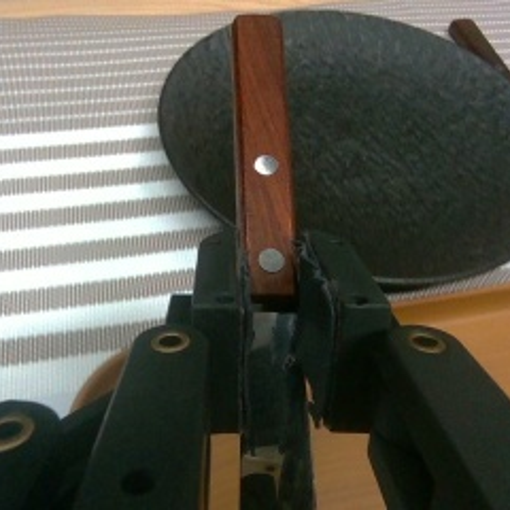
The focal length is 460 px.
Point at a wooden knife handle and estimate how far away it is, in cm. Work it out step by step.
Location: (266, 209)
Opposite edges: (237, 163), (290, 161)
Size in the image = √((290 − 237)² + (163 − 161)²) = 53 px
Physical size ≈ 1.2 cm
Depth = focal length × physical size / size in the image = 460 × 1.2 / 53 = 10.4 cm
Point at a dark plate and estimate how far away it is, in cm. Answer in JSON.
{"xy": [428, 175], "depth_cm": 24.2}
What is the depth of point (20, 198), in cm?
22.9
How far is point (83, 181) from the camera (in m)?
0.237
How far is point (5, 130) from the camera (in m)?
0.256
